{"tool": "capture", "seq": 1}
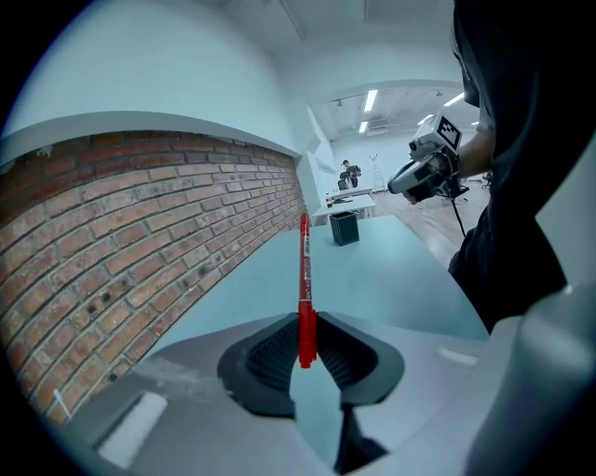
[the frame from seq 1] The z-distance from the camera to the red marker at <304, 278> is 0.119 m.
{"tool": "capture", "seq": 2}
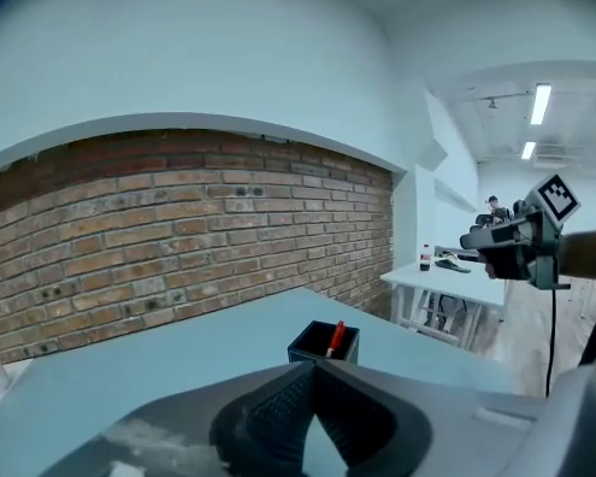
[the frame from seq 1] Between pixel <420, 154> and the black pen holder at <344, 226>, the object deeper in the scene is the black pen holder at <344, 226>.
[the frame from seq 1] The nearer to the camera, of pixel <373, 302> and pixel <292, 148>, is pixel <373, 302>.
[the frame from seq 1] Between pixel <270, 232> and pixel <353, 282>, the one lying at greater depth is pixel <270, 232>.
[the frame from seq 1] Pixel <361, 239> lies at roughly 0.567 m from the camera.
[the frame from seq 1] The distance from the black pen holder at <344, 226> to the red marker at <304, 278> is 0.452 m.
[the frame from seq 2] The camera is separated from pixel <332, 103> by 0.742 m.
